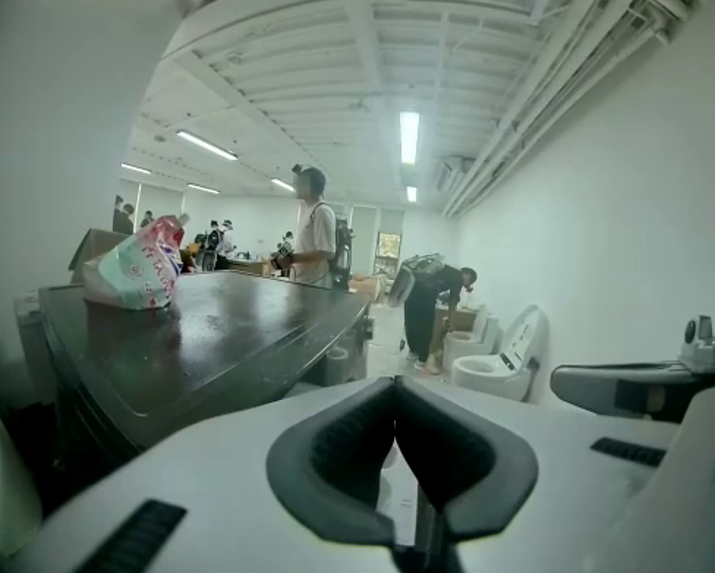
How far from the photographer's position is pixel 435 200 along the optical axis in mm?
4566

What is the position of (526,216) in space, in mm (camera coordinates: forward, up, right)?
(1945, 767, 1849)

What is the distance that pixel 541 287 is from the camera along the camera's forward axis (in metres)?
1.591

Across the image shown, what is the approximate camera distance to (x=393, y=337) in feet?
11.685

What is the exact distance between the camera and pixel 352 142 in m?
3.168

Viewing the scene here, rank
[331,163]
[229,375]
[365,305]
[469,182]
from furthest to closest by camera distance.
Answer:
[331,163] > [469,182] > [365,305] > [229,375]

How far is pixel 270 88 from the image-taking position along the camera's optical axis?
1939 millimetres

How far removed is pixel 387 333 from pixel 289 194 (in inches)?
143.66

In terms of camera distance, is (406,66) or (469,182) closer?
(406,66)

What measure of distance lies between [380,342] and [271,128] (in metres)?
3.627

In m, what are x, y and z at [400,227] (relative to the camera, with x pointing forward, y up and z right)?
(5.011, 1.378, 0.996)

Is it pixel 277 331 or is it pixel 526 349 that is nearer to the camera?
pixel 277 331

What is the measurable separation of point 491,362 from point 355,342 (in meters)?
1.849

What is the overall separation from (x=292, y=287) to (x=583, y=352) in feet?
5.705

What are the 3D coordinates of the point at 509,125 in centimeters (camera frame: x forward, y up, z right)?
(141.2, 145.5, 132.2)

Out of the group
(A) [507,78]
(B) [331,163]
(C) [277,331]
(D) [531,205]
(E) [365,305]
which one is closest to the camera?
(C) [277,331]

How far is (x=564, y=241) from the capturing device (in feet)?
4.248

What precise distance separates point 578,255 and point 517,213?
1271mm

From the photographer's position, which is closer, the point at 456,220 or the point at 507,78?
the point at 507,78

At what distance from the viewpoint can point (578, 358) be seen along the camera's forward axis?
1.035 metres

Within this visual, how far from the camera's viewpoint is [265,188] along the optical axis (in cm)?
462.8

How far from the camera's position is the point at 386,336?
11.887 ft
